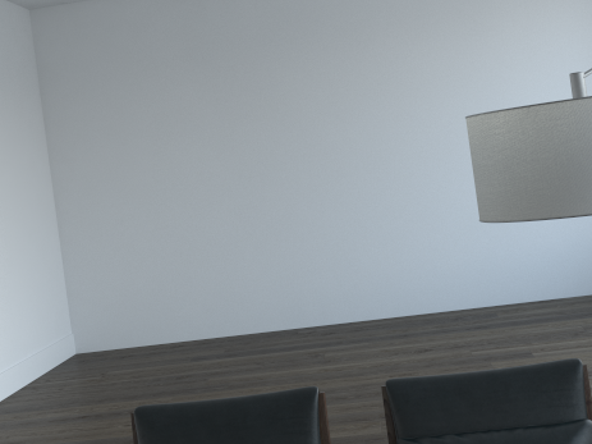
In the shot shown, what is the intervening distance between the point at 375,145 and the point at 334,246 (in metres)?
0.98

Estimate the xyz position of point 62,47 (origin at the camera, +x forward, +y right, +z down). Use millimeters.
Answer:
(10333, -2166, -1609)

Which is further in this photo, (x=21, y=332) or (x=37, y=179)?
(x=37, y=179)

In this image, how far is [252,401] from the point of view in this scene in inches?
148

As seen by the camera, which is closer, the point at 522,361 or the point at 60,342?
the point at 522,361

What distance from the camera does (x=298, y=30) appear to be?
400 inches

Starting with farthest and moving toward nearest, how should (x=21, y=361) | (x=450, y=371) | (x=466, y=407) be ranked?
(x=21, y=361)
(x=450, y=371)
(x=466, y=407)

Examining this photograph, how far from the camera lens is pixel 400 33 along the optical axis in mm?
10086

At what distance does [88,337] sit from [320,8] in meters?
3.68

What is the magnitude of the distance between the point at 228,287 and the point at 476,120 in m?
8.30

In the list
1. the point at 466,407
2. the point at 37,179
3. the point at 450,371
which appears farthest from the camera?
the point at 37,179

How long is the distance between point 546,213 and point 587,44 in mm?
8376

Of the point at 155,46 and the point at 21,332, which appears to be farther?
the point at 155,46

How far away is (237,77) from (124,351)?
2.68 m

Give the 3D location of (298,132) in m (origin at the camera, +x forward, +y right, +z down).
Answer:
(10.20, 0.02, -0.81)

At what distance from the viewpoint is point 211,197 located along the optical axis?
1030cm

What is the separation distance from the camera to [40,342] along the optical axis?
31.3 feet

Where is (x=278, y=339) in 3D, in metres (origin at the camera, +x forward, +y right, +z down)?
(9.77, -0.16, 1.00)

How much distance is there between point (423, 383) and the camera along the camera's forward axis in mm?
3717

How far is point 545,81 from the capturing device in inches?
394

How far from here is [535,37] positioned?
1000cm

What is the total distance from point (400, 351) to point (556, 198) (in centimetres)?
651

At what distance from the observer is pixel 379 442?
229 inches
